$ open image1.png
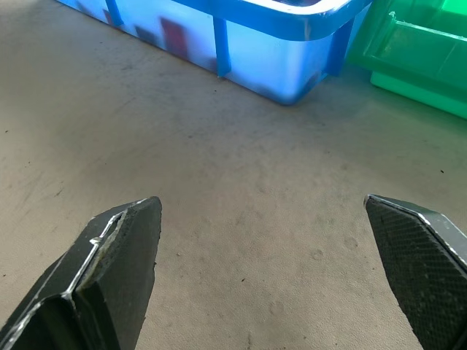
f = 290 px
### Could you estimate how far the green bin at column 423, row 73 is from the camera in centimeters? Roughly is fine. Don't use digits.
Seventeen centimetres.

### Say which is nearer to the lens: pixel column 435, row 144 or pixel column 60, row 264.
Pixel column 60, row 264.

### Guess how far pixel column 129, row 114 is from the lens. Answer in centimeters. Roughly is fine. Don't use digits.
Nineteen centimetres.

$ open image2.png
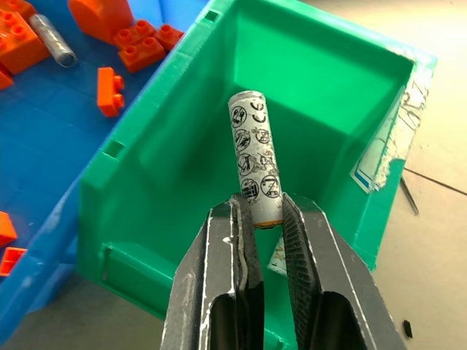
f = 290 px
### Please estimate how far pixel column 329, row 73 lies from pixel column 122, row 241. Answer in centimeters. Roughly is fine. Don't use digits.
Fifteen centimetres.

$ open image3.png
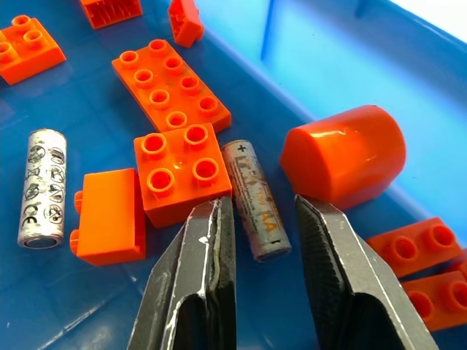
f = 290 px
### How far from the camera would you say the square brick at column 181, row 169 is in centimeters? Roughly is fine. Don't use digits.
Ten centimetres.

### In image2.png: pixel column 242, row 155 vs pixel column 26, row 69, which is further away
Pixel column 26, row 69.

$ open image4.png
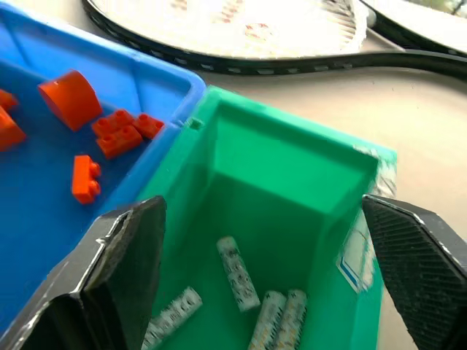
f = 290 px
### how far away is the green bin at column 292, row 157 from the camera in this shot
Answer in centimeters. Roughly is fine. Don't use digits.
Eighteen centimetres.

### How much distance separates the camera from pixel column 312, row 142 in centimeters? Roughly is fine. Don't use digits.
Sixteen centimetres.

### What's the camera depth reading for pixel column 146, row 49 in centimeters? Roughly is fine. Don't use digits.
Twenty-eight centimetres.

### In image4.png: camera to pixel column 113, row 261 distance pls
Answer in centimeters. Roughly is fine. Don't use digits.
Six centimetres.

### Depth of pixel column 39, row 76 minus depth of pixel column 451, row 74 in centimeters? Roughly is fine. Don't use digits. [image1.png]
Six centimetres.

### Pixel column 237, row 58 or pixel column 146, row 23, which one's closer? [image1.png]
Pixel column 237, row 58.

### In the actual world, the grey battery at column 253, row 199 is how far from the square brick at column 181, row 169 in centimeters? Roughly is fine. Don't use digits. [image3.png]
Three centimetres.

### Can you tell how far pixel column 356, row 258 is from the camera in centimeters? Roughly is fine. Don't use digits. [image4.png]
Thirteen centimetres.

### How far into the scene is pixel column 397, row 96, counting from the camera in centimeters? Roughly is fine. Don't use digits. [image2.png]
Fifteen centimetres.

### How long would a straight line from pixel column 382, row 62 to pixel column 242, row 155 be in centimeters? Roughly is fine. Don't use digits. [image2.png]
Ten centimetres.

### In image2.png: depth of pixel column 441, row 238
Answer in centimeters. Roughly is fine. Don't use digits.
Nineteen centimetres.

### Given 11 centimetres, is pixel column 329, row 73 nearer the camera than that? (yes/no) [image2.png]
No.

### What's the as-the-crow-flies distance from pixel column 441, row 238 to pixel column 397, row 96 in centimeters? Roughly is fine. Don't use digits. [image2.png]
Eleven centimetres.

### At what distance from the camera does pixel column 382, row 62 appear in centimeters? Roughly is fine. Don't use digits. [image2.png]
Fifteen centimetres.

